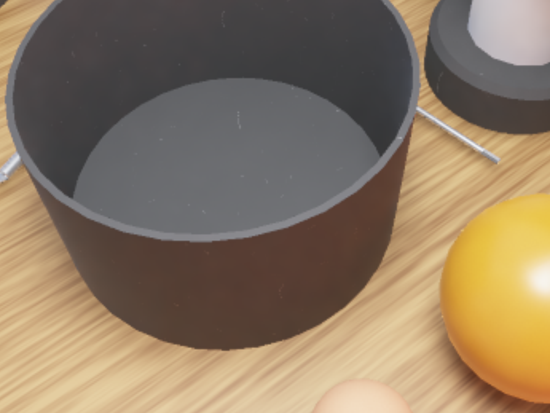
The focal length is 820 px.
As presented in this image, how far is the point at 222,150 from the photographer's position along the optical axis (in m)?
0.427

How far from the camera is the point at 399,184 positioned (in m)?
0.349

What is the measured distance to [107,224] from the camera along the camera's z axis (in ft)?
0.964

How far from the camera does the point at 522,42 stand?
399mm

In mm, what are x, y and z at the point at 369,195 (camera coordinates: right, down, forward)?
(36, -4, 310)

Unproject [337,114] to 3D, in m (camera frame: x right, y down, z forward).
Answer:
(0.034, -0.050, 0.438)

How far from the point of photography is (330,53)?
1.361 feet

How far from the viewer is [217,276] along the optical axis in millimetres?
310

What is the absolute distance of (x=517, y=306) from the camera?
29.9 centimetres

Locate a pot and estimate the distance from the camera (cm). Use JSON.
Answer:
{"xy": [217, 121], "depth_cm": 43.8}

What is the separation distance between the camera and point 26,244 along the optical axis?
0.403 meters

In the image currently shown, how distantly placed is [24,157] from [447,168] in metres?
0.213
